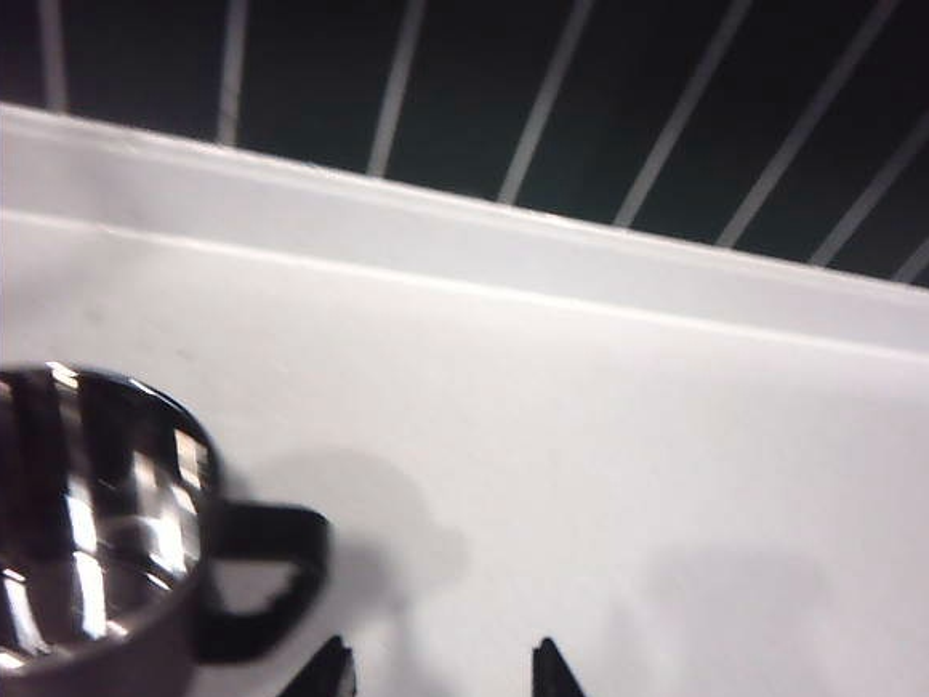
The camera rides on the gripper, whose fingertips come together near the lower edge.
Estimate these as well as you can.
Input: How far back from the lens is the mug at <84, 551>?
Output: 10.2 inches.
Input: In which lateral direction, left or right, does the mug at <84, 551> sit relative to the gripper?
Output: Left.
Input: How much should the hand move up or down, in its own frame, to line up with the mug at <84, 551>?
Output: 4.1 inches down.
